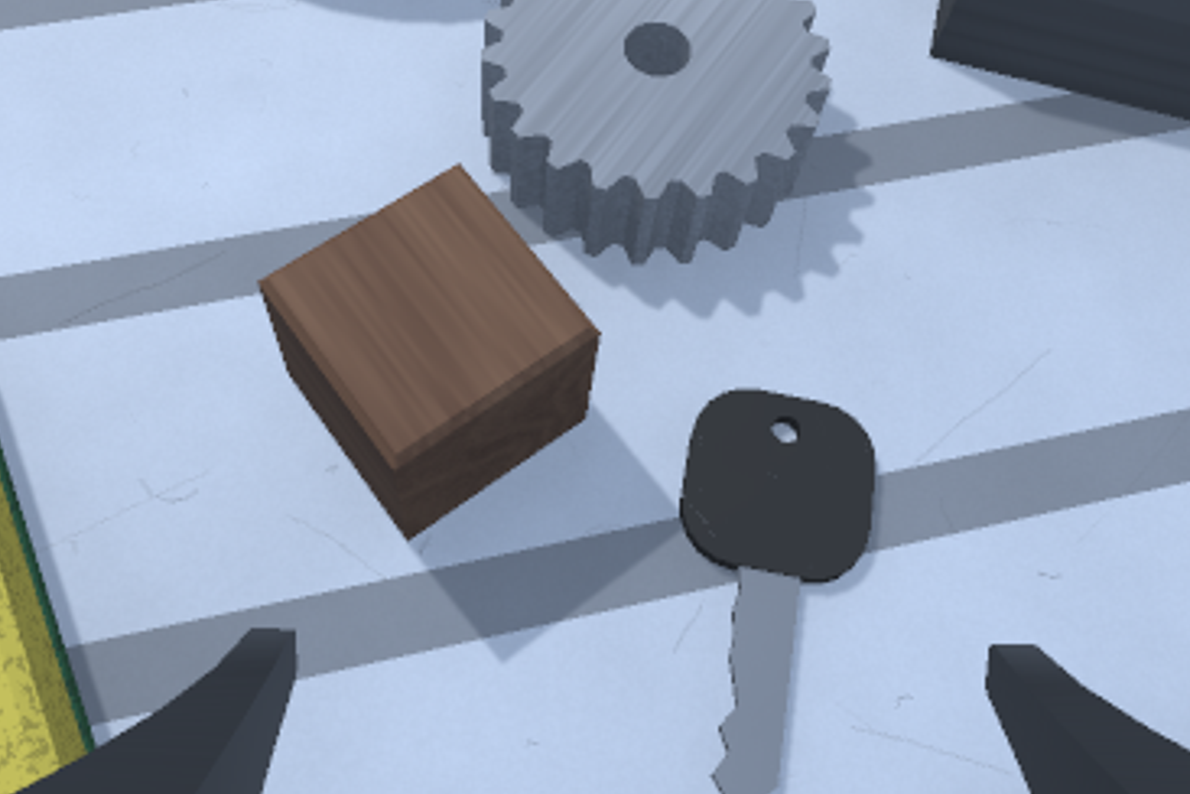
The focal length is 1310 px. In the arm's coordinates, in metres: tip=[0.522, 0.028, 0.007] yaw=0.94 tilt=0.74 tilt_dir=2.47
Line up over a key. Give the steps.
Key: at (772, 548)
Where the gripper would land if lowered straight down: (621, 699)
Error right in the picture: about 0.020 m
Error up in the picture: about 0.020 m
Picture right, in the arm's axes = (cos(yaw), sin(yaw)) = (cos(0.94), sin(0.94)) = (0.590, 0.808)
Picture up, in the arm's axes = (-sin(yaw), cos(yaw)) = (-0.808, 0.590)
Move = error right * picture right + error up * picture up = 0.020 * (0.590, 0.808) + 0.020 * (-0.808, 0.590) = (-0.004, 0.028) m
Goal = tip + move = (0.522, 0.028) + (-0.004, 0.028) = (0.518, 0.056) m
Distance to move = sqrt((-0.004)^2 + 0.028^2) = 0.028 m
Lined up already (within 0.02 m)? 0.028 >= 0.02, so no
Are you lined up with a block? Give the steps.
Block: at (434, 346)
Where the gripper would land if lowered straight down: (621, 699)
Error right in the picture: about -0.025 m
Error up in the picture: about 0.035 m
Picture right, in the arm's axes = (cos(yaw), sin(yaw)) = (cos(0.94), sin(0.94)) = (0.590, 0.808)
Picture up, in the arm's axes = (-sin(yaw), cos(yaw)) = (-0.808, 0.590)
Move = error right * picture right + error up * picture up = -0.025 * (0.590, 0.808) + 0.035 * (-0.808, 0.590) = (-0.043, 0.000) m
Goal = tip + move = (0.522, 0.028) + (-0.043, 0.000) = (0.479, 0.028) m
Distance to move = sqrt((-0.043)^2 + 0.000^2) = 0.043 m
Lined up (within 0.02 m)? 0.043 >= 0.02, so no
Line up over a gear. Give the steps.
Gear: at (629, 125)
Where the gripper would land if lowered straight down: (621, 699)
Error right in the picture: about 0.000 m
Error up in the picture: about 0.077 m
Picture right, in the arm's axes = (cos(yaw), sin(yaw)) = (cos(0.94), sin(0.94)) = (0.590, 0.808)
Picture up, in the arm's axes = (-sin(yaw), cos(yaw)) = (-0.808, 0.590)
Move = error right * picture right + error up * picture up = 0.000 * (0.590, 0.808) + 0.077 * (-0.808, 0.590) = (-0.062, 0.045) m
Goal = tip + move = (0.522, 0.028) + (-0.062, 0.045) = (0.460, 0.073) m
Distance to move = sqrt((-0.062)^2 + 0.045^2) = 0.077 m
Lined up already (within 0.02 m)? 0.077 >= 0.02, so no
